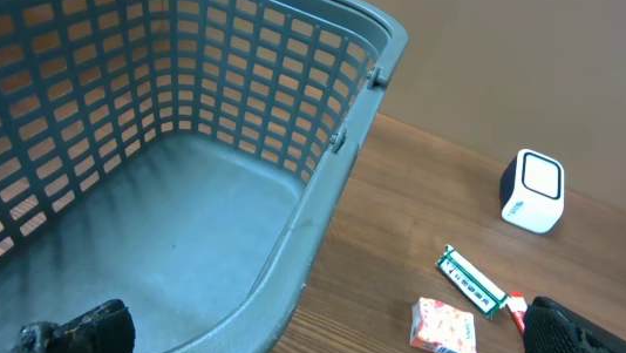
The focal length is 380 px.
Operator: Measure point (562, 141) to the basket at (341, 149), straight line.
Robot: 71.2 cm.
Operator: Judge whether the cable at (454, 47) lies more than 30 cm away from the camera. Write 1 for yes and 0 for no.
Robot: No cable in view, so I can't say.
